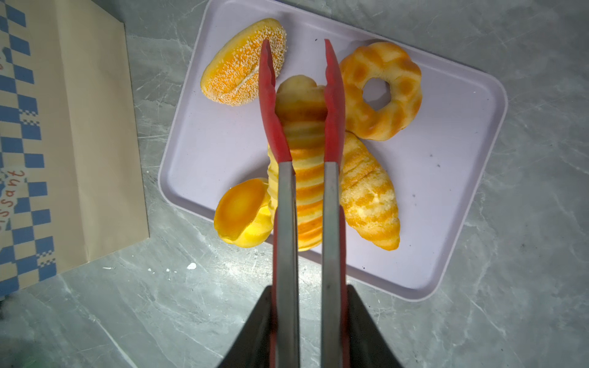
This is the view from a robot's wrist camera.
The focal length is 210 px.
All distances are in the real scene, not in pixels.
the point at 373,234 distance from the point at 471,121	18 centimeters.
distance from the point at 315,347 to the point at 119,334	28 centimeters.
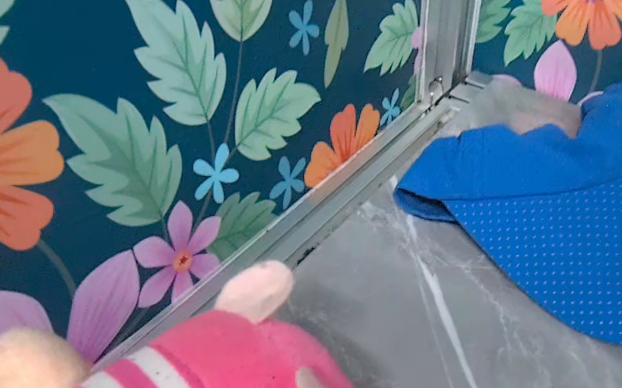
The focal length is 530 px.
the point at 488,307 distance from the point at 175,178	17 centimeters.
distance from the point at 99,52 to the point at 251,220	12 centimeters.
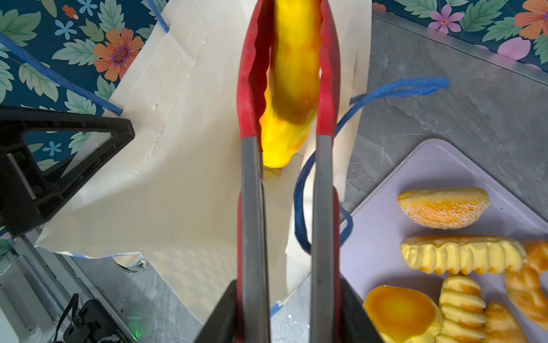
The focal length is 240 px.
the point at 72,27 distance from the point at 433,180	65 centimeters.
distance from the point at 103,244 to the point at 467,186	46 centimeters.
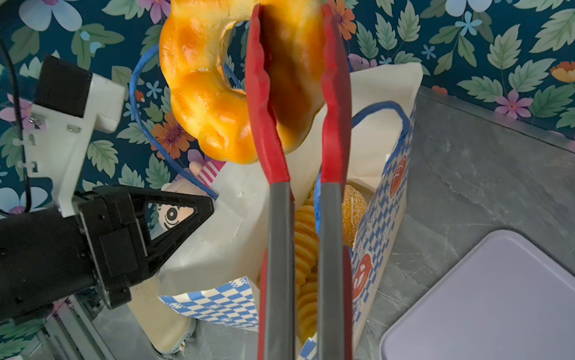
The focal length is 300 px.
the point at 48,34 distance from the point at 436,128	61 centimeters.
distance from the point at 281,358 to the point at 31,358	69 centimeters.
